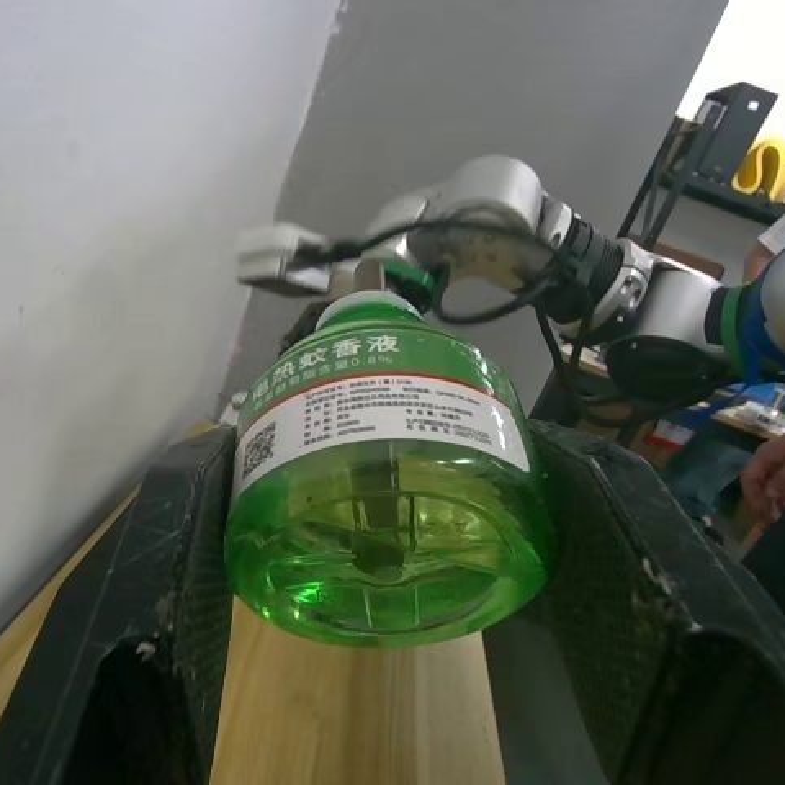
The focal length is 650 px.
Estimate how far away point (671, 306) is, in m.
0.368
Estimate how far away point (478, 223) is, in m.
0.339
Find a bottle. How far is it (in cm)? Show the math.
Location: (388, 524)
Opposite edges: (236, 468), (537, 468)
Size in the image = 537 − 236 = 301 px
True size ≈ 3.7 cm
Distance from the camera = focal length × true size ÷ size in the image = 650 × 3.7 ÷ 301 = 8.0 cm
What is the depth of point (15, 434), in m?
0.299
